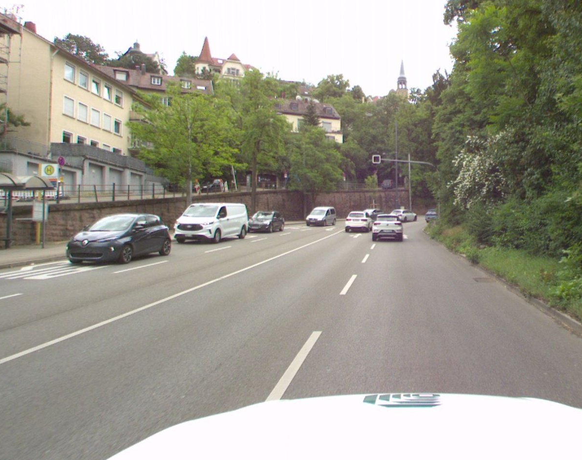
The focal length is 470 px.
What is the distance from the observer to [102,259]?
15827 millimetres

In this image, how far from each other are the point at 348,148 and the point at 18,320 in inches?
2855

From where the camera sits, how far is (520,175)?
13676 mm

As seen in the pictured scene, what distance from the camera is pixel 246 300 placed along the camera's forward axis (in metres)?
9.23

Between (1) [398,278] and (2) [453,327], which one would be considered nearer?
(2) [453,327]

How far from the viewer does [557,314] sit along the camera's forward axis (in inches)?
253

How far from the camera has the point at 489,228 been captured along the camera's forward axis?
16.3 metres

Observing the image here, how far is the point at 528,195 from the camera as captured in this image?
12125 millimetres

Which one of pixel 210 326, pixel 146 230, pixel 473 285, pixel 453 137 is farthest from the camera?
pixel 453 137

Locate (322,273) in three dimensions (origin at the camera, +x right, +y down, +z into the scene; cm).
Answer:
(94, 117, 1293)

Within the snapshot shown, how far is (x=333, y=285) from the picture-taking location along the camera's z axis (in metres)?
10.7

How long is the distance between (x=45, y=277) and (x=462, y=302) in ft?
34.4

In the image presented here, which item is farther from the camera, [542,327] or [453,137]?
[453,137]

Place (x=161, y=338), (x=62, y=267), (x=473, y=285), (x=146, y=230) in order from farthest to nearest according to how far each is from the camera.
(x=146, y=230), (x=62, y=267), (x=473, y=285), (x=161, y=338)

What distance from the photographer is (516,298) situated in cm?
814

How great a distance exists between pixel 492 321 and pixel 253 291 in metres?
5.22

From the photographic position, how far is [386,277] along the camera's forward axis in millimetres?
11705

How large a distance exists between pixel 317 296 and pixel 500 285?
409 cm

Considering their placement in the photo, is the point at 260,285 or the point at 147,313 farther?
the point at 260,285

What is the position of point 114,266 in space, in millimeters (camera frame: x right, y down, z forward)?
(-4993, 1057, 15605)

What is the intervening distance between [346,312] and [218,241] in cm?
1743

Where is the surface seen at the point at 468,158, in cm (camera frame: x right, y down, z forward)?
(730, -287, 1812)

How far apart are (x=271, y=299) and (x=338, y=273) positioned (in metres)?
4.07
